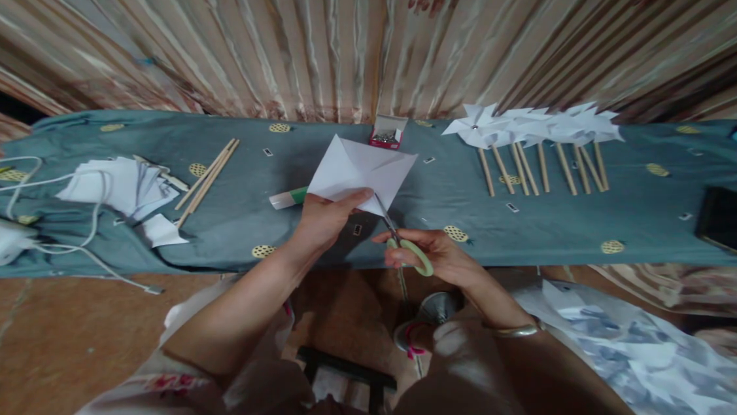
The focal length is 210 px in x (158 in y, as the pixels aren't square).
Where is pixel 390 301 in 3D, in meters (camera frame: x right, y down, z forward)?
(0.069, 0.403, 0.682)

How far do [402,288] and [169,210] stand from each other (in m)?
0.681

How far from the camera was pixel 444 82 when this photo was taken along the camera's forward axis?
64.9 centimetres

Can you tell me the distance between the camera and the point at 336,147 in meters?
0.243

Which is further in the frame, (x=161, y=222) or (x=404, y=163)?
(x=161, y=222)

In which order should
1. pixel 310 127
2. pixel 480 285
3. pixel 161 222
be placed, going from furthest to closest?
pixel 310 127 > pixel 161 222 > pixel 480 285

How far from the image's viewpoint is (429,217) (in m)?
0.355

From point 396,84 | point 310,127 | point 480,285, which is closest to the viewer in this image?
point 480,285

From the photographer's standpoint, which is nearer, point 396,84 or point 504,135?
point 504,135

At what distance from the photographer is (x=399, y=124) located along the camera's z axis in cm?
38.2

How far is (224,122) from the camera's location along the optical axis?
38.4cm

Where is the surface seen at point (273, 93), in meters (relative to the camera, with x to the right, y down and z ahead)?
(-0.312, -0.492, 0.660)

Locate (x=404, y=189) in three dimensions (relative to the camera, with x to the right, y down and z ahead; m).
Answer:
(0.061, -0.041, 0.370)

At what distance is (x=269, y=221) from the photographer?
309 millimetres

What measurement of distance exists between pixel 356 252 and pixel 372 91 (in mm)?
636

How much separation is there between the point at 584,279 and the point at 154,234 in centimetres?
129.1

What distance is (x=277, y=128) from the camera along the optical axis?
1.264 ft

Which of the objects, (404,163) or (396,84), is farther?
(396,84)

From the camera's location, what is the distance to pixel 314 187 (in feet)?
0.771

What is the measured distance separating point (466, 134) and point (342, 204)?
1.132 ft

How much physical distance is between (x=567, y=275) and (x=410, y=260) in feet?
3.220

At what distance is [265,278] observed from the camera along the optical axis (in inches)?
7.57

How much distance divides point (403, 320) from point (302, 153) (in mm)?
711
